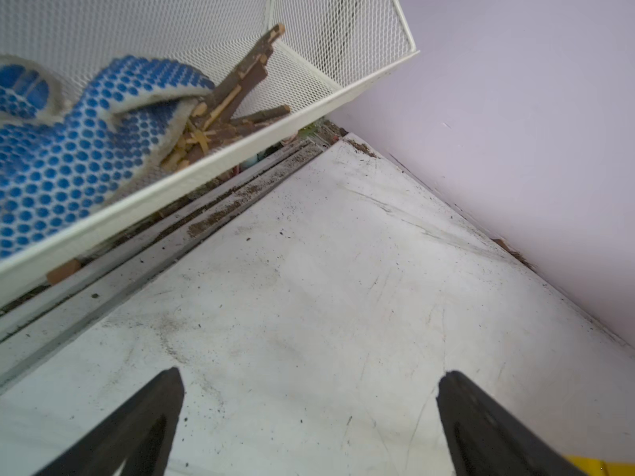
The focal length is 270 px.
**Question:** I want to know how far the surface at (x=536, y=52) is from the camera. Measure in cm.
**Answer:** about 27.0 centimetres

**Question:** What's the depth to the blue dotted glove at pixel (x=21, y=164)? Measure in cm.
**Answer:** about 9.2 centimetres

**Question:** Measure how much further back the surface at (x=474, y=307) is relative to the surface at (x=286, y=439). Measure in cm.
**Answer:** about 11.3 centimetres

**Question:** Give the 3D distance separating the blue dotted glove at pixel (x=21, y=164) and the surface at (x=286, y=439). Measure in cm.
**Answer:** about 22.3 centimetres

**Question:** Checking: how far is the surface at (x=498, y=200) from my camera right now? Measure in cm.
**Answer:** about 37.1 centimetres

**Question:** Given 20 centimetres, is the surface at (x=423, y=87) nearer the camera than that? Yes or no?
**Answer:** no

